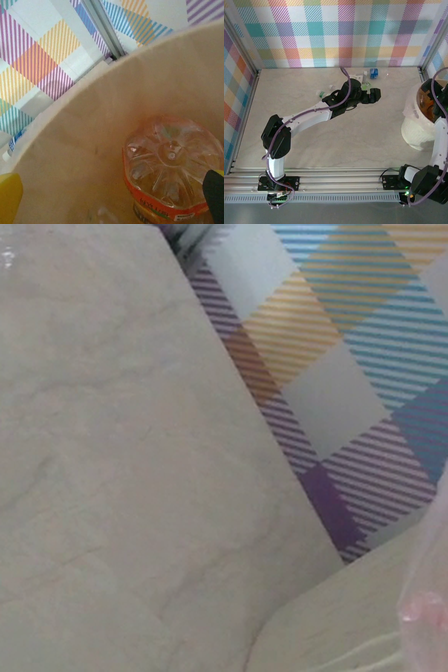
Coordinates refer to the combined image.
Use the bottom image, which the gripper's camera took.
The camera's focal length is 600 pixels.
point <274, 425> distance from lens - 0.660 metres
more distant of point <292, 669> / point <288, 228> - point <288, 228>
measured distance point <288, 228> to point <297, 350> - 0.121 metres
point <297, 350> distance to camera - 0.630 metres
